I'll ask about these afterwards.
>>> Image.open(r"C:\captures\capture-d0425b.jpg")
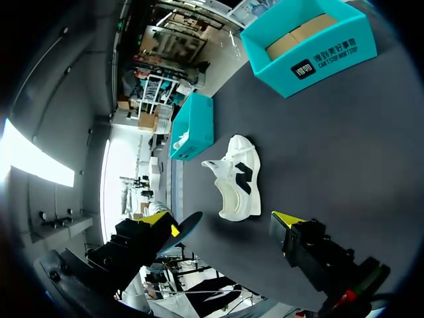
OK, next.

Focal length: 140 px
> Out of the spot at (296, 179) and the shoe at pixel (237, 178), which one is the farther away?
The shoe at pixel (237, 178)
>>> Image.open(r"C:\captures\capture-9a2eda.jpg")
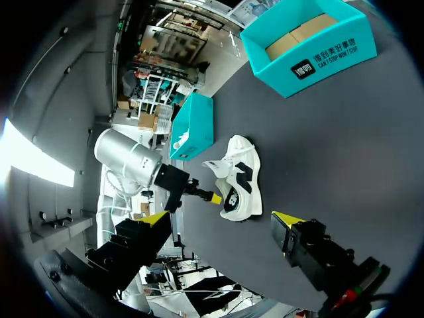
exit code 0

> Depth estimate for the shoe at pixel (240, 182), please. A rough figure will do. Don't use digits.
Four hundred three millimetres
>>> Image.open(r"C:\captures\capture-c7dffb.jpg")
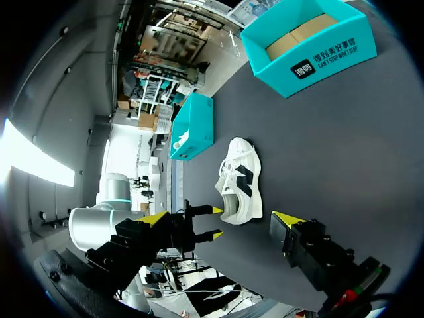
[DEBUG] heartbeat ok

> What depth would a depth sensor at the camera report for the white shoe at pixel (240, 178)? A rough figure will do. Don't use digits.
Four hundred three millimetres
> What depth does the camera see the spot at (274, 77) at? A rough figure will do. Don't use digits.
Two hundred eighty-six millimetres
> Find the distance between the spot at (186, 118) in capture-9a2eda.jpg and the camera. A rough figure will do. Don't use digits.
Nine hundred forty-six millimetres
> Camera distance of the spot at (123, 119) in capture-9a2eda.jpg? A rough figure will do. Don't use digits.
Four thousand fifty-three millimetres
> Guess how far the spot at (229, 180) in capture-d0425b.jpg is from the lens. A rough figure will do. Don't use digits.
Three hundred ninety-two millimetres
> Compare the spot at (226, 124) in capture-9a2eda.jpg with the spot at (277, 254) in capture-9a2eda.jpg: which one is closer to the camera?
The spot at (277, 254) in capture-9a2eda.jpg
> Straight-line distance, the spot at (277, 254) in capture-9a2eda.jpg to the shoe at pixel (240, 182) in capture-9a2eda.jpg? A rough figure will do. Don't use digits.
Two hundred fifty-five millimetres
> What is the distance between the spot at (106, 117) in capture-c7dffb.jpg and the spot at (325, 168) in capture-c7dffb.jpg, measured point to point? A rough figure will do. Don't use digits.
Five thousand seven hundred seventy-three millimetres
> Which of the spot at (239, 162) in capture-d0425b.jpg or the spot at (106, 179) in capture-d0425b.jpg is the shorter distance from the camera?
The spot at (239, 162) in capture-d0425b.jpg
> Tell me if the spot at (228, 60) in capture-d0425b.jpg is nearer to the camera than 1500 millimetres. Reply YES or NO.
NO
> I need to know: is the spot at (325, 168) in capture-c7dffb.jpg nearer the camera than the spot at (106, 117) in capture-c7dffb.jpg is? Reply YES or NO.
YES
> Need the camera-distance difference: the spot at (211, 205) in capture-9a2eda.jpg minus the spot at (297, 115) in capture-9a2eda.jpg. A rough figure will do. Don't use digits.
Three hundred twenty-eight millimetres
